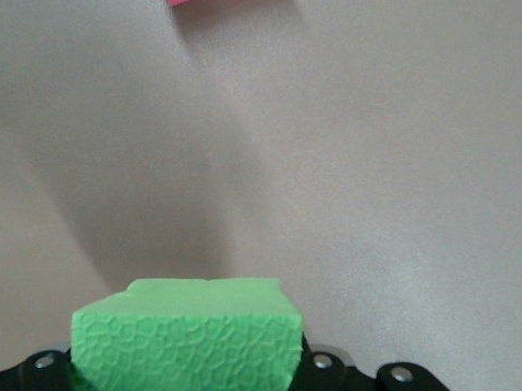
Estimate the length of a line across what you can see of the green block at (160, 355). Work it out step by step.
Real span ~ 6.1 cm
Edges: (72, 355), (300, 355)
Apparent span = 300 - 72 = 228 px
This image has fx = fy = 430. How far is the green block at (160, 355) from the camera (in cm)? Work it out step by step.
Depth = focal length * real span / apparent span = 430 * 6.1 / 228 = 11.5 cm
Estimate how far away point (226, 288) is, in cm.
15.6
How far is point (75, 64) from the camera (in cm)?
22.5
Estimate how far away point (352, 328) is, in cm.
22.5
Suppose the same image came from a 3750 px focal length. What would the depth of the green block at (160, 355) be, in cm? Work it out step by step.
Depth = focal length * real span / apparent span = 3750 * 6.1 / 228 = 100.3 cm
